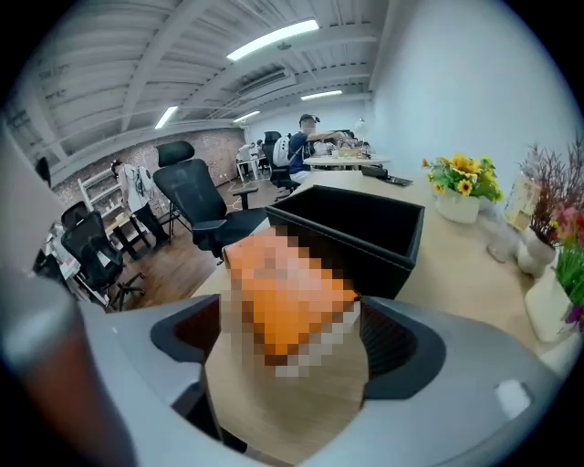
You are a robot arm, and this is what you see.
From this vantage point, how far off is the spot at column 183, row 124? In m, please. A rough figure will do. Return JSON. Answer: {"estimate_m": 3.27}
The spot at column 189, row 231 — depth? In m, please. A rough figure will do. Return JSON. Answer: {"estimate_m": 2.26}
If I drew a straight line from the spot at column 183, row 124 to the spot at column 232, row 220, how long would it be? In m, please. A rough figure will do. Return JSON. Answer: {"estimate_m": 5.22}
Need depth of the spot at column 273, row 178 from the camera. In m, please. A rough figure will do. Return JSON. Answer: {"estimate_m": 2.06}
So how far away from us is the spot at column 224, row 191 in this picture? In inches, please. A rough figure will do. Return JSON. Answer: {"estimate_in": 173}
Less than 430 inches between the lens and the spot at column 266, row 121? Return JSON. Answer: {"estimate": true}
